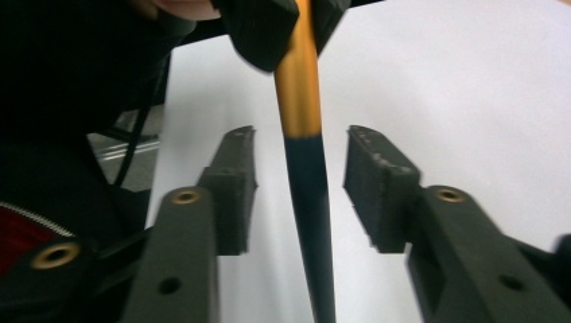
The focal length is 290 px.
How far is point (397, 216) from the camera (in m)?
0.079
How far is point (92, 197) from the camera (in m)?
0.276
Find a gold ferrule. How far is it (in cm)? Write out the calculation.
Position in the image: (296, 72)
Opposite edges: (277, 70), (317, 67)
Apparent span = √((317 − 277)² + (70 − 67)²) = 40 px
Actual span ≈ 1.2 cm
Depth = focal length × actual span ÷ apparent span = 290 × 1.2 ÷ 40 = 8.7 cm
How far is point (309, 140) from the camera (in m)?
0.087
